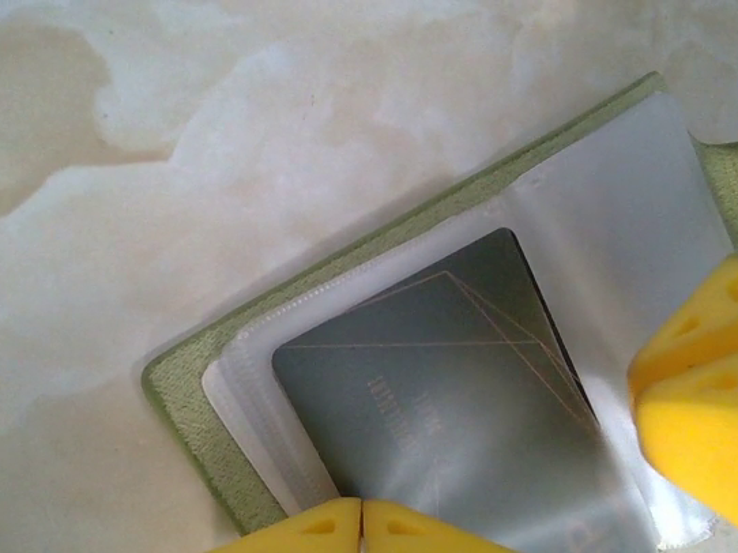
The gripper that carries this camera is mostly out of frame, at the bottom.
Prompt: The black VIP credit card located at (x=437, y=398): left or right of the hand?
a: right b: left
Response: a

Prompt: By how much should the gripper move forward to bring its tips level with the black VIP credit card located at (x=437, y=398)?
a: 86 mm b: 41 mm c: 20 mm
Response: c

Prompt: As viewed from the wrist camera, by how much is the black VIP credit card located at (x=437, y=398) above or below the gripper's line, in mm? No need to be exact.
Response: up: 14 mm

